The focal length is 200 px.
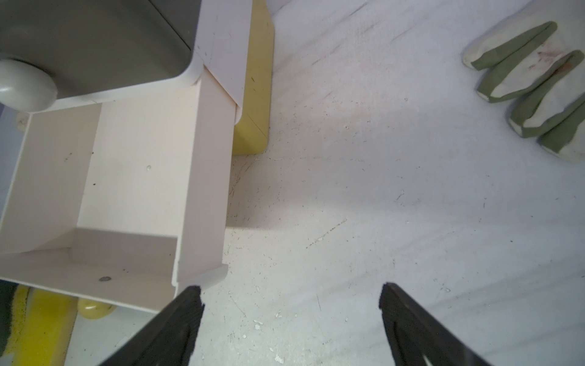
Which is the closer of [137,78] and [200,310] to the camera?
[200,310]

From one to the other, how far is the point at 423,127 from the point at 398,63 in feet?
0.28

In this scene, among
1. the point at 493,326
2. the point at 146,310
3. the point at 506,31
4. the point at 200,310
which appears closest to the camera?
the point at 200,310

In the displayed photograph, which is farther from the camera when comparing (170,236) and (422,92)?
(422,92)

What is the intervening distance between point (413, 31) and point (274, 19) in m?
0.20

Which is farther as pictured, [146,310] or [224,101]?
[224,101]

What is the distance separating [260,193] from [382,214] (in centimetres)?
14.5

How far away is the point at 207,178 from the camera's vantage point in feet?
0.51

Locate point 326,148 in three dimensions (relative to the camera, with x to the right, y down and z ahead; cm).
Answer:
(4.7, -3.4, 25.5)

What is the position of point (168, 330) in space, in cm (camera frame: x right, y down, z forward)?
(-4.2, 4.9, 7.1)

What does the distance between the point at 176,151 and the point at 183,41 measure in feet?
0.35

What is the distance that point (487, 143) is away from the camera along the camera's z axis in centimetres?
21.2

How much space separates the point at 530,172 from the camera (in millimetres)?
197

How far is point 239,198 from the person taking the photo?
0.27 m

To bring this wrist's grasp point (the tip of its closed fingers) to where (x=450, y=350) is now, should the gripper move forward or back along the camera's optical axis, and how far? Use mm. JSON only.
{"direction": "back", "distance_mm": 37}

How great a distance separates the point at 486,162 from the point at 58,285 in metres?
0.39

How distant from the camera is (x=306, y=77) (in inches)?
11.24

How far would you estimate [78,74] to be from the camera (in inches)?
5.50

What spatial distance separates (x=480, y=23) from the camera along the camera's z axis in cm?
24.0

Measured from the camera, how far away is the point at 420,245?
8.14 inches

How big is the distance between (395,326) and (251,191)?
0.21m

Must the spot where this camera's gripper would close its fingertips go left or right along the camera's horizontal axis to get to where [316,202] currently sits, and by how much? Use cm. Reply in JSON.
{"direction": "right", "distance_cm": 3.2}

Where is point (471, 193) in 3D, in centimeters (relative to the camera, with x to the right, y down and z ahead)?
(18.3, 1.4, 20.6)

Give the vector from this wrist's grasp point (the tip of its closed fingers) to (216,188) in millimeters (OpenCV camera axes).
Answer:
(-60, -43, 74)

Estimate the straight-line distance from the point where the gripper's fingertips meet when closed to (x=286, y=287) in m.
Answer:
0.15

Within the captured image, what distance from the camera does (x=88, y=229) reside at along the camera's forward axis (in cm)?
22.5

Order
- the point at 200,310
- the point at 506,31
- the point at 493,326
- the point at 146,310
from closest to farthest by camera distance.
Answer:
the point at 200,310 → the point at 146,310 → the point at 493,326 → the point at 506,31
